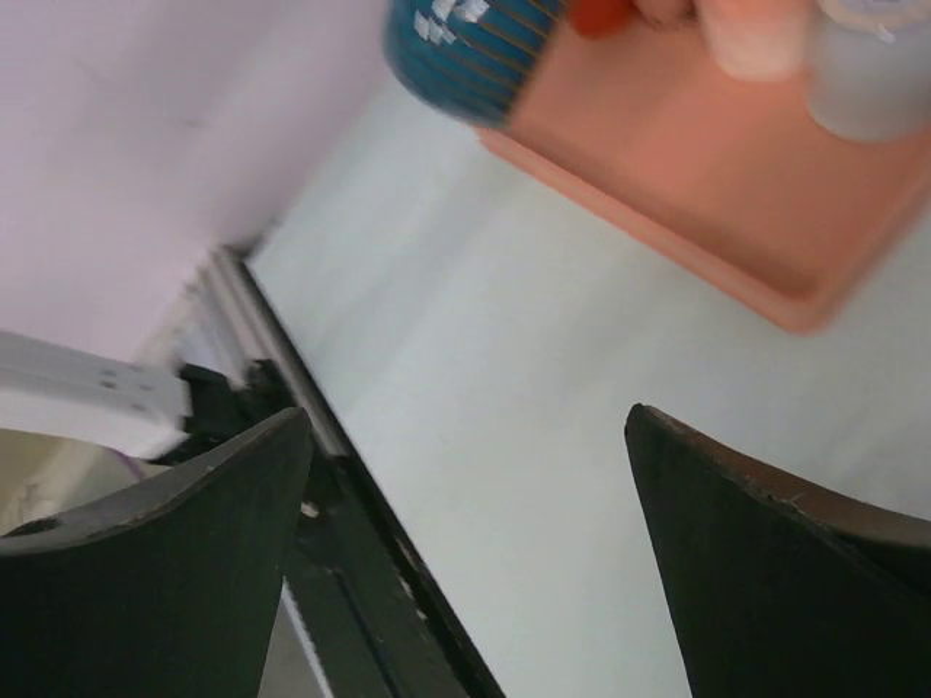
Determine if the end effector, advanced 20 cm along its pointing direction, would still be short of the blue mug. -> No
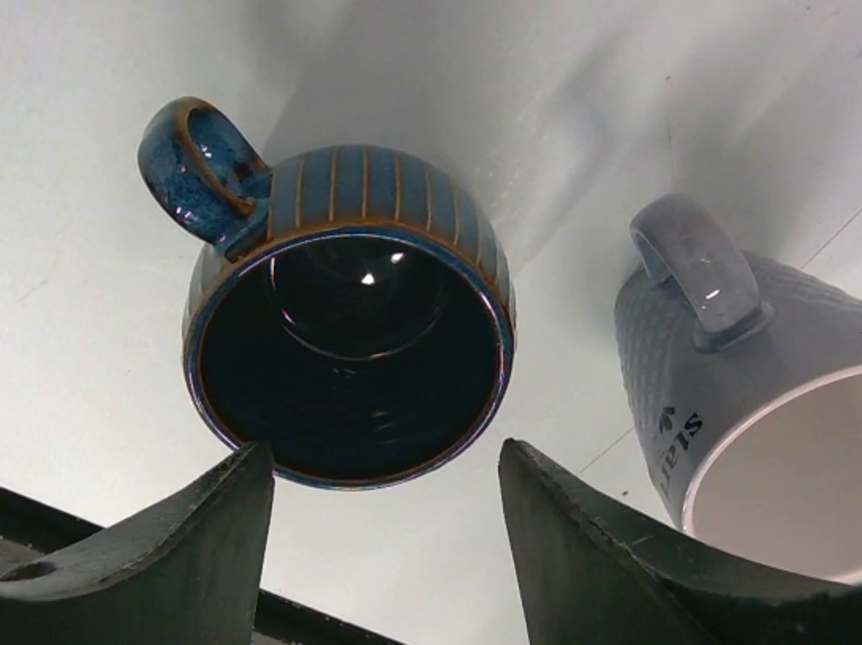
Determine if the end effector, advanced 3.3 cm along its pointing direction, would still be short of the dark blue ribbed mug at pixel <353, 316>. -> Yes
